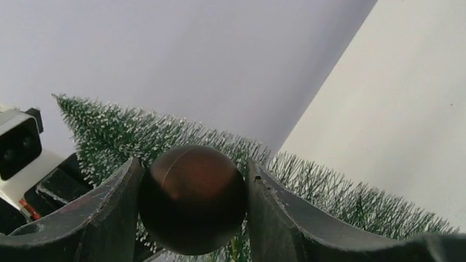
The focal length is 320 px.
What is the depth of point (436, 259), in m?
0.033
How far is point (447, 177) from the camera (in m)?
0.354
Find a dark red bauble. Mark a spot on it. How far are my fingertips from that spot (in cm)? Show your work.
Where the fingertips would meet: at (195, 167), depth ≈ 14.9 cm
Dark red bauble: at (191, 199), depth ≈ 12.0 cm
Ahead = object depth − fingertip depth = 12.0 − 14.9 = -2.9 cm
Right of the fingertips ≈ -0.1 cm
Down from the fingertips ≈ 0.8 cm
Distance = √(ahead² + right² + down²) = √((-2.9)² + (-0.1)² + 0.8²) = 3.0 cm
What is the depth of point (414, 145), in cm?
40.3
